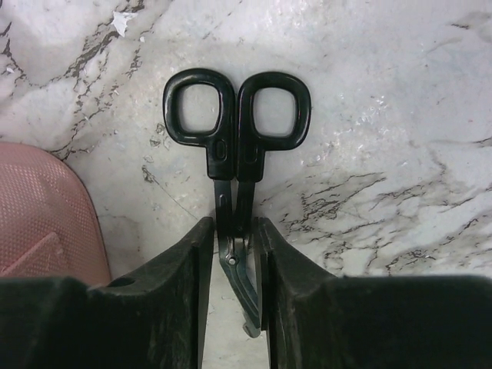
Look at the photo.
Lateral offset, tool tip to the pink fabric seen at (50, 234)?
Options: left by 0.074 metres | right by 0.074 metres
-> left by 0.074 metres
